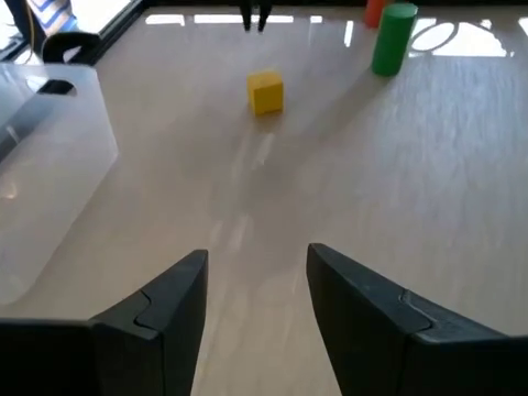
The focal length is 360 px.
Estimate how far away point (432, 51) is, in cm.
39.2
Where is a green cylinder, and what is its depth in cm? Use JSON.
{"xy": [398, 18], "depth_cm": 33.5}
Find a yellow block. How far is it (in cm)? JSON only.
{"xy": [266, 91], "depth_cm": 34.4}
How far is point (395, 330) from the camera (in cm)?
6.1
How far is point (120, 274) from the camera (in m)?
0.265
